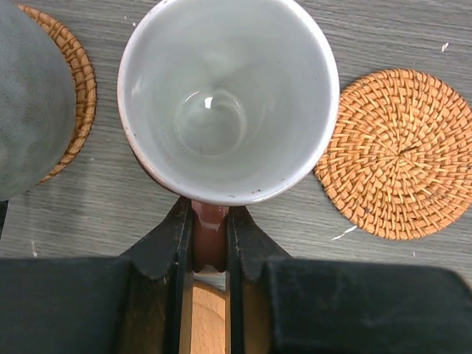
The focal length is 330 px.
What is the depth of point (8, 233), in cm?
19.5
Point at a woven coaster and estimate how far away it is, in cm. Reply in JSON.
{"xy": [400, 169], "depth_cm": 19.1}
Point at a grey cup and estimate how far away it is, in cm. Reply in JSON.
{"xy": [7, 90], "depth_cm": 11.3}
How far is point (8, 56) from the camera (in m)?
0.114
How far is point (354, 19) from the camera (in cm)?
19.6
